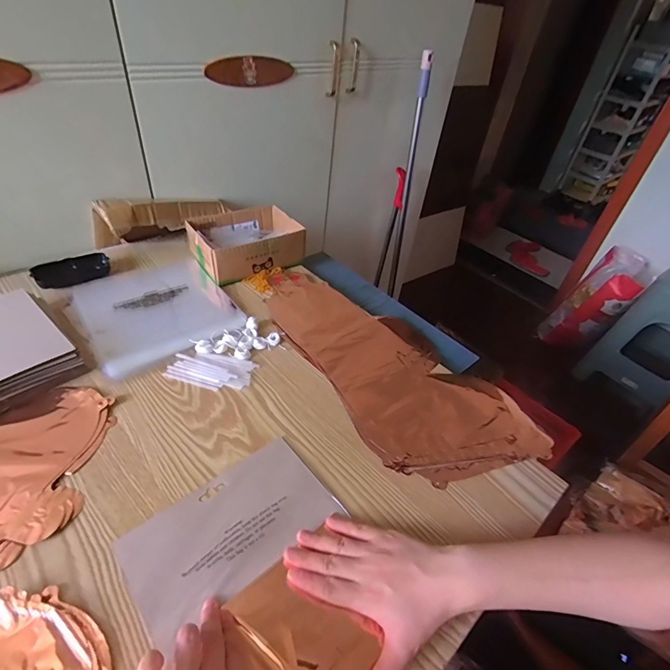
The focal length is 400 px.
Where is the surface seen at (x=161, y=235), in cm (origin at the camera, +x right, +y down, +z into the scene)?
(-35.0, -20.1, 79.7)

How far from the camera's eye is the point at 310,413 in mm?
514

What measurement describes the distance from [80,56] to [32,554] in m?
0.674

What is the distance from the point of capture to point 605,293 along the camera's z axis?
1.828m

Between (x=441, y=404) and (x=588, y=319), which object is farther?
(x=588, y=319)

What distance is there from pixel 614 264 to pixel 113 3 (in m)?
2.211

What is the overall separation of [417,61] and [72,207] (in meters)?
0.870

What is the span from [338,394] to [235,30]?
103.8cm

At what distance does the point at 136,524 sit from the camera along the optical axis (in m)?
0.390

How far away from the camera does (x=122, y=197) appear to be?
29.03 inches

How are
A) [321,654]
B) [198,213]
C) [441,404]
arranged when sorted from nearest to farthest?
[321,654]
[441,404]
[198,213]

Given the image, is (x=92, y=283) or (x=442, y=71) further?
(x=442, y=71)

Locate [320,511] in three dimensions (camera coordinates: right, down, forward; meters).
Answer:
(-0.016, 0.185, 0.415)

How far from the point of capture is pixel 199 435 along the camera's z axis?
0.472 metres

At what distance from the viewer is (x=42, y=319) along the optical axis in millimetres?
555

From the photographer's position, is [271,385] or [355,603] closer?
[355,603]

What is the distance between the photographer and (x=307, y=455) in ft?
1.529

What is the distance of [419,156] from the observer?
1.581 m

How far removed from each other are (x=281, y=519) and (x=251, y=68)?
795 mm

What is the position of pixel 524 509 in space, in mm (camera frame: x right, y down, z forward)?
(214, 197, 447)

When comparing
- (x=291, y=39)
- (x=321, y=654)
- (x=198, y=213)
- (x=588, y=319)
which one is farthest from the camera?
(x=588, y=319)

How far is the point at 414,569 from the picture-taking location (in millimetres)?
348

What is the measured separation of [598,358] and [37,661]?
2096 mm
